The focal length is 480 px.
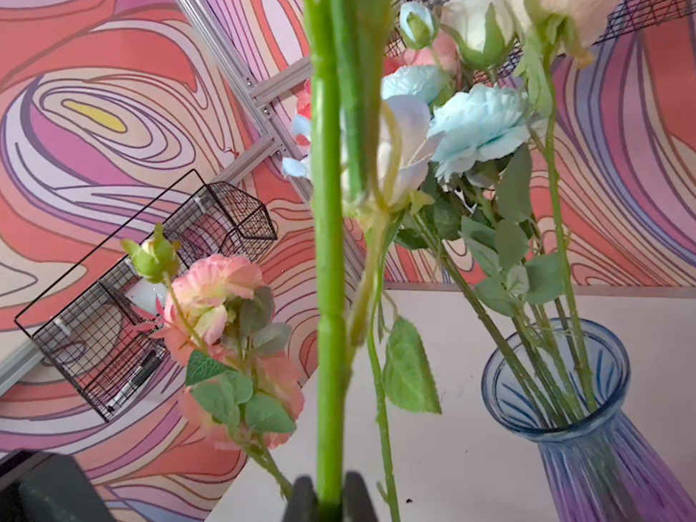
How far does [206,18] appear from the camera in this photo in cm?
85.3

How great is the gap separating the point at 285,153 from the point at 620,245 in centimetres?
60.8

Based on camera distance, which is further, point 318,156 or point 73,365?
point 73,365

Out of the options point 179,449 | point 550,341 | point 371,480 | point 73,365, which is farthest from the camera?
point 179,449

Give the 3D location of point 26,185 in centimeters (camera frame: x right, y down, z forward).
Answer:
(-49.2, -10.9, 69.6)

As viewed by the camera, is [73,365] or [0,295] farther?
[73,365]

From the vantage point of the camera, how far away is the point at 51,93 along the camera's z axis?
2.355 feet

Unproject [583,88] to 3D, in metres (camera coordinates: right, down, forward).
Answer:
(0.280, -0.195, 0.578)

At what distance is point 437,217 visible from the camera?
36.0 centimetres

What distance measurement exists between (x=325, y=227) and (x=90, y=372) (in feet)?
2.567

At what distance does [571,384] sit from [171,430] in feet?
2.280

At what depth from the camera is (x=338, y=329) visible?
0.088m

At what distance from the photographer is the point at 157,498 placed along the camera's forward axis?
2.687 feet

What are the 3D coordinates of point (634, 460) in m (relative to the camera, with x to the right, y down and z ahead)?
(0.203, 0.132, 0.364)

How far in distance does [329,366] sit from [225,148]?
34.57 inches

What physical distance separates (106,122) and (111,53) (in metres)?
0.113

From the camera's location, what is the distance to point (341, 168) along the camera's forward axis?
82mm

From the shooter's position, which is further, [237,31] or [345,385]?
[237,31]

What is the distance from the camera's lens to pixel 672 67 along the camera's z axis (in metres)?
0.512

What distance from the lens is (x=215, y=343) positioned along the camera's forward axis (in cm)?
30.5

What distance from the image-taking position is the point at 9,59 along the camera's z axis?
68.1cm

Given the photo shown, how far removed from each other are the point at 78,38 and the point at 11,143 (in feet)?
0.646

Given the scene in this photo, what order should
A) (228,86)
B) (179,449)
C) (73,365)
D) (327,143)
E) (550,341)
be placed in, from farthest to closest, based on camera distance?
(228,86), (179,449), (73,365), (550,341), (327,143)
